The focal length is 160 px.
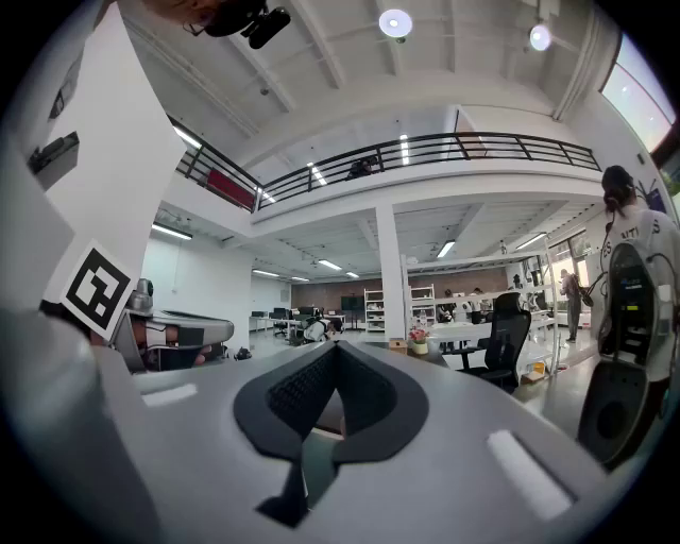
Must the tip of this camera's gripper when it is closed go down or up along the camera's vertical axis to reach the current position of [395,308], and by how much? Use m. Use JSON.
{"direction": "down", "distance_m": 0.386}

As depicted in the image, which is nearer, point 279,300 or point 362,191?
point 362,191

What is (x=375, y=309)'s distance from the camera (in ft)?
18.58

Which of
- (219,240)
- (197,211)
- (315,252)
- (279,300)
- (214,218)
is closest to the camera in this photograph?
(197,211)

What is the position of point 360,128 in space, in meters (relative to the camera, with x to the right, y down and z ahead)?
(0.597, -3.981, 3.737)

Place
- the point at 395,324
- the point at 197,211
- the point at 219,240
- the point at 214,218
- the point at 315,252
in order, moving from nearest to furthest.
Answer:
1. the point at 395,324
2. the point at 197,211
3. the point at 214,218
4. the point at 219,240
5. the point at 315,252

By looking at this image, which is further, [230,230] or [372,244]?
[372,244]

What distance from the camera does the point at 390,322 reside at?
5.165 ft

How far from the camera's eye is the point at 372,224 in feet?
9.27

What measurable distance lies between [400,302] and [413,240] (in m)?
2.38

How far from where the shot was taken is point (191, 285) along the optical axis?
2.51 m

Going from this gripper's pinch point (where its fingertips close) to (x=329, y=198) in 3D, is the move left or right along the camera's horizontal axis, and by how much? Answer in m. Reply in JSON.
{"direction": "left", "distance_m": 0.128}

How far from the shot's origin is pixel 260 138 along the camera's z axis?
332.1cm

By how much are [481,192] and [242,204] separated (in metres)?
3.77

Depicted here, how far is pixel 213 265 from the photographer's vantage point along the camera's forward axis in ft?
9.82

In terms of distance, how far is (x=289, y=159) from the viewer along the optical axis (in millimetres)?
4804

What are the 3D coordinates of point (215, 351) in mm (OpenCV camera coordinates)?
(-2299, 1565, 2303)

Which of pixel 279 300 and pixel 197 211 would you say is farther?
pixel 279 300

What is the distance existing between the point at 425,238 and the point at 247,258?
174.63 inches

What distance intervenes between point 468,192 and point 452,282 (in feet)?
14.30

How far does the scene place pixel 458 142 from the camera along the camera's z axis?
5.594ft

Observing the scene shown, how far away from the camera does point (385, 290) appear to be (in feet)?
5.43

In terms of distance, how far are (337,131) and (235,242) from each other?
163.30 inches

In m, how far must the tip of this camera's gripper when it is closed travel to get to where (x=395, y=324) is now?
1.65

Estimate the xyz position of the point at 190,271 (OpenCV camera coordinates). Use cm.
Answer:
(-299.0, 10.3, 252.1)

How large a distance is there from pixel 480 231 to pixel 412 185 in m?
2.50

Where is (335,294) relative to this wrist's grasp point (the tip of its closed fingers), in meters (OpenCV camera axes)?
(-0.174, 1.036, 5.939)
